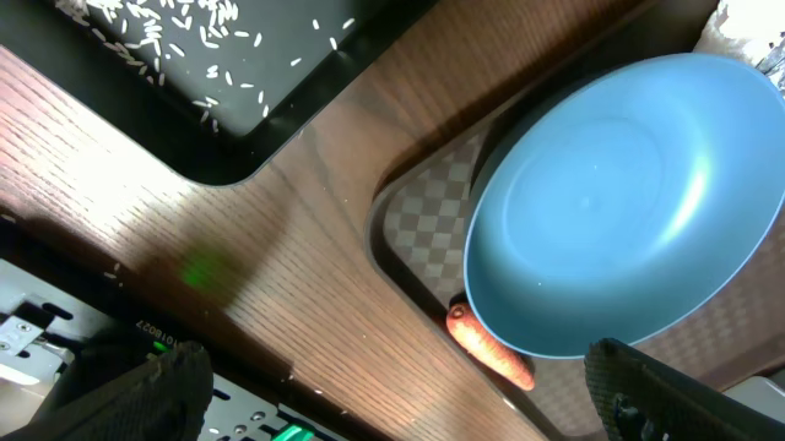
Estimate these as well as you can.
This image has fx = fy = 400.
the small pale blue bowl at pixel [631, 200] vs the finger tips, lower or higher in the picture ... Higher.
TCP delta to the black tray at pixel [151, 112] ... Left by 11.3 centimeters, up by 3.7 centimeters and forward by 11.7 centimeters.
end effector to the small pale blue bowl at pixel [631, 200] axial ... 18.1 centimeters.
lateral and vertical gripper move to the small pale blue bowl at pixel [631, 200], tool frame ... Right by 16.3 centimeters and down by 3.4 centimeters.
